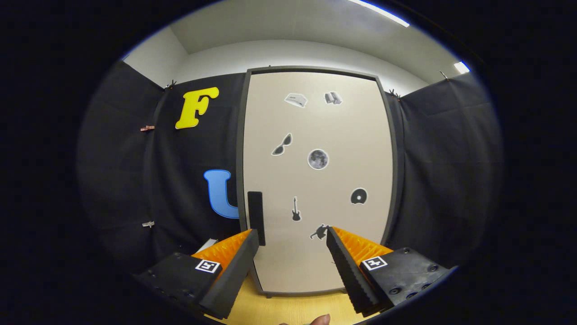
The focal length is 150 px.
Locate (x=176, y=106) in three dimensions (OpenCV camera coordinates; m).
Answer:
(-0.740, -0.456, 0.646)

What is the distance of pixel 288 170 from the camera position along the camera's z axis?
0.305m

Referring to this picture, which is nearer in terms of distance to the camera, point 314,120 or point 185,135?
point 314,120

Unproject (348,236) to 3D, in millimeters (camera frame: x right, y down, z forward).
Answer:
(54, 74, 120)

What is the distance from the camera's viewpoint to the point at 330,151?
307 millimetres

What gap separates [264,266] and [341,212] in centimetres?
26.4

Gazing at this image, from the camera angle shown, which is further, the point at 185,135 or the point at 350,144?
the point at 185,135

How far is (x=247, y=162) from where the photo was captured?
0.303 metres

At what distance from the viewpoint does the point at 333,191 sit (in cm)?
30.8

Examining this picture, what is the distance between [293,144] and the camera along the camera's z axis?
0.305 metres

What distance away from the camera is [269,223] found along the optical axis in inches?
12.02

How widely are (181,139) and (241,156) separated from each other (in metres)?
0.673

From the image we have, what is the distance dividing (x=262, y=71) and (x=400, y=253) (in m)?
0.456

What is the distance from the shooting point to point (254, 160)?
303mm

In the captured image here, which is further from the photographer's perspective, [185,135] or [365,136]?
[185,135]

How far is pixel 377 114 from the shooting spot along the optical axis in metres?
0.308

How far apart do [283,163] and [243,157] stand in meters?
0.087
